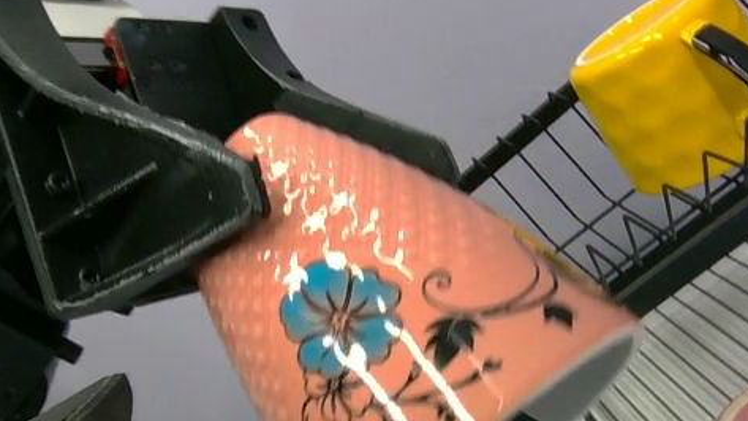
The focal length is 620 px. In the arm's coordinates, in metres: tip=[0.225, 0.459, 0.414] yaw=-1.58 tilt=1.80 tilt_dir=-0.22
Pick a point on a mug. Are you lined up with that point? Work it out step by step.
Mug: at (392, 322)
Going straight down, the gripper lands at: (282, 378)
Gap right in the picture: about 0.037 m
Gap up in the picture: about -0.026 m (measured parallel to the ground, though from here the point appears above the landing spot)
Picture right, in the arm's axes = (cos(yaw), sin(yaw)) = (cos(-1.58), sin(-1.58)) = (-0.009, -1.000)
Picture up, in the arm's axes = (-sin(yaw), cos(yaw)) = (1.000, -0.009)
Move = gap right * picture right + gap up * picture up = 0.037 * (-0.009, -1.000) + (-0.026) * (1.000, -0.009) = (-0.026, -0.037) m
Target = tip + move = (0.225, 0.459) + (-0.026, -0.037) = (0.199, 0.422) m
Distance to move = sqrt((-0.026)^2 + (-0.037)^2) = 0.045 m
Lined up (within 0.02 m)? 0.045 >= 0.02, so no
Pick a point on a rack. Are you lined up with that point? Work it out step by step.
Rack: at (688, 255)
Going straight down, the gripper lands at: (282, 378)
Gap right in the picture: about 0.109 m
Gap up in the picture: about 0.128 m
Picture right, in the arm's axes = (cos(yaw), sin(yaw)) = (cos(-1.58), sin(-1.58)) = (-0.009, -1.000)
Picture up, in the arm's axes = (-sin(yaw), cos(yaw)) = (1.000, -0.009)
Move = gap right * picture right + gap up * picture up = 0.109 * (-0.009, -1.000) + 0.128 * (1.000, -0.009) = (0.127, -0.110) m
Target = tip + move = (0.225, 0.459) + (0.127, -0.110) = (0.352, 0.349) m
Distance to move = sqrt(0.127^2 + (-0.110)^2) = 0.168 m
Lined up (within 0.02 m)? 0.168 >= 0.02, so no
